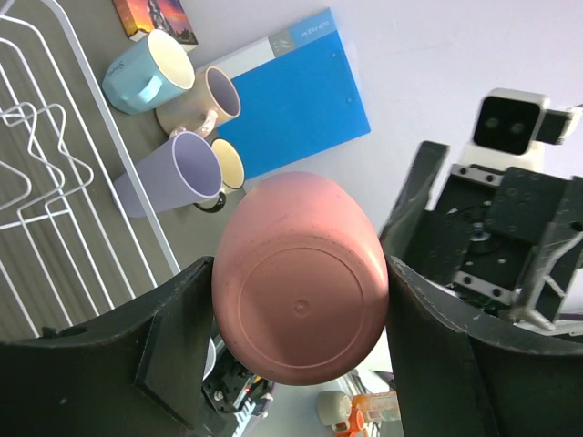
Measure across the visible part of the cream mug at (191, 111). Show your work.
Real span ≈ 13.6 cm
Edges: (164, 128), (233, 85)
Span in pixels = sqrt((233 - 164)^2 + (128 - 85)^2) = 81 px
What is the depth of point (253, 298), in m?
0.11
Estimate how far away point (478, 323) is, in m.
0.08
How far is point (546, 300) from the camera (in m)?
0.22
